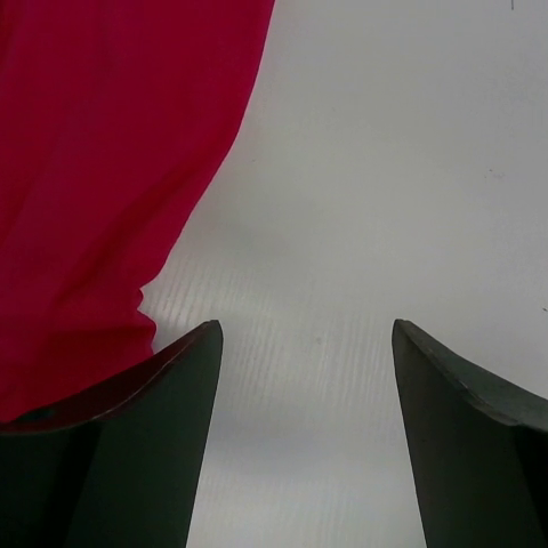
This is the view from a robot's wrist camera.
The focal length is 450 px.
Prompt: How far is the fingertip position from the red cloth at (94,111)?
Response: 5.7 in

